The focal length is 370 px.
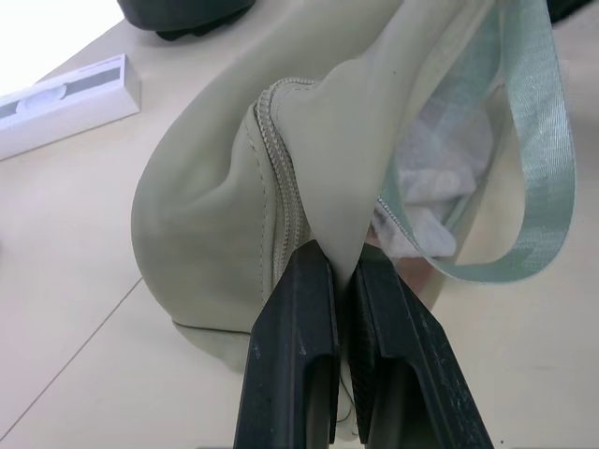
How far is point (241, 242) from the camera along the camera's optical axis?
0.103m

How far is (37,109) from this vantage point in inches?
14.59

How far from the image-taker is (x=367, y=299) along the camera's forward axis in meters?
0.068

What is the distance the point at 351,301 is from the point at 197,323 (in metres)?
0.075

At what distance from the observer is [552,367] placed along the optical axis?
0.173m

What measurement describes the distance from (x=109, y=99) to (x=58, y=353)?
9.96 inches

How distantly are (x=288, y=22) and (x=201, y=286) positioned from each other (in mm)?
86

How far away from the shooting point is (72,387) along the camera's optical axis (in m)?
0.224

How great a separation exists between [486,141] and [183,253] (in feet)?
0.633

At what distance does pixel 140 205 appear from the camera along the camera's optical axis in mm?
105

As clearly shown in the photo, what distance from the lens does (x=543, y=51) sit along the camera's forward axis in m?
0.177

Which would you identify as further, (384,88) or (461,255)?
(461,255)

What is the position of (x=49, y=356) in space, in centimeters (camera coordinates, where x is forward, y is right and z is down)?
(24.0, -16.6, 8.6)

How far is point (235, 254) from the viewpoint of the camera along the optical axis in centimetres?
10.6

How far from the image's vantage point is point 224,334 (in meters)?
0.136

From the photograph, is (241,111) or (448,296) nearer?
(241,111)

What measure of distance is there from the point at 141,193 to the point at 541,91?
0.634 ft

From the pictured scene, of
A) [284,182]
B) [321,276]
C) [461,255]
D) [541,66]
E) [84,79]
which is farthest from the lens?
[84,79]

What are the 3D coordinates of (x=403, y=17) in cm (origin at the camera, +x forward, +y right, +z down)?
(9.5, 2.7, -5.5)

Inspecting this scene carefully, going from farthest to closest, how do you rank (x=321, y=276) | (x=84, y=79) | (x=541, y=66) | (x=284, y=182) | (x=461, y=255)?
1. (x=84, y=79)
2. (x=461, y=255)
3. (x=541, y=66)
4. (x=284, y=182)
5. (x=321, y=276)

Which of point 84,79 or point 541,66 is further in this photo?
point 84,79

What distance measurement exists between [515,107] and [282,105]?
164mm

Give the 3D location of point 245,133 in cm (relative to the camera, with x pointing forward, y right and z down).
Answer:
(9.6, -1.4, -2.4)
